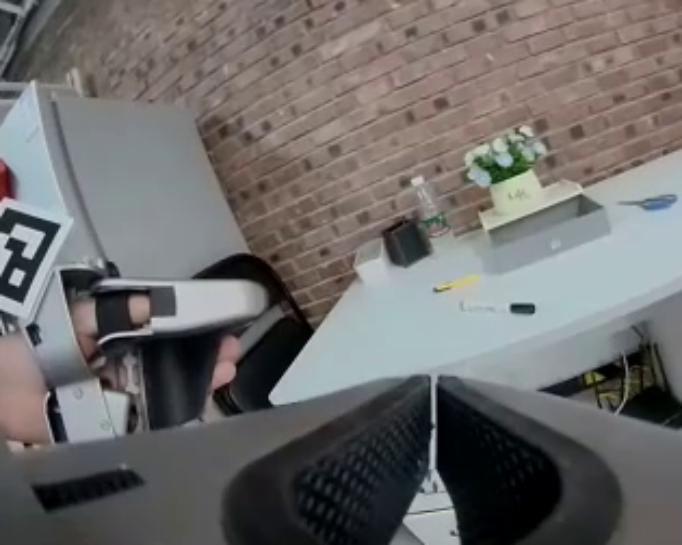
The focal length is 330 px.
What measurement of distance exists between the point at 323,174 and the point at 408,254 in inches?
15.44

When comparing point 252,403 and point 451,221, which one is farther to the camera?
point 451,221

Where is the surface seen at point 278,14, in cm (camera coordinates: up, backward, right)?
(83.1, -91.3, -26.0)

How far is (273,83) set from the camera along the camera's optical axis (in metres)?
1.005

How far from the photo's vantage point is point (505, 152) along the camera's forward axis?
0.620m

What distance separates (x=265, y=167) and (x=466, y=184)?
68.5 cm

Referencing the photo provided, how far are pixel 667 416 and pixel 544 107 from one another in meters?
1.035

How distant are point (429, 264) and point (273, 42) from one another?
88.5cm

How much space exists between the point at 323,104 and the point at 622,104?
0.961 m

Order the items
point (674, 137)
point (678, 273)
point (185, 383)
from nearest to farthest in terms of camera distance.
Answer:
point (185, 383)
point (678, 273)
point (674, 137)

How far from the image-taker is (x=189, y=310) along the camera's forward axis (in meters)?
0.212

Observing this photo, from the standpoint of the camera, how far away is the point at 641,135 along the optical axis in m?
0.669

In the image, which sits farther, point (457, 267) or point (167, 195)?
point (167, 195)

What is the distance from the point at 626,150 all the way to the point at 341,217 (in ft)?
3.188

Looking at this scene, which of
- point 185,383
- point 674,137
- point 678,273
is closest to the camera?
point 185,383

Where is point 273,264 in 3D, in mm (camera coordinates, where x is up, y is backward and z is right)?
(26, -1254, -249)

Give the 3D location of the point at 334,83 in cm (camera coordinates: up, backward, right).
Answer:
(58.7, -94.1, -4.6)

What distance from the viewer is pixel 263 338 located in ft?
3.319

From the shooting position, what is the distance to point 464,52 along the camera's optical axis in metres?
0.779

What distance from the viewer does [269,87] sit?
1.015m

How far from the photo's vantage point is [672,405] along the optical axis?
64.4 centimetres

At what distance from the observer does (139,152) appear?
85.7cm
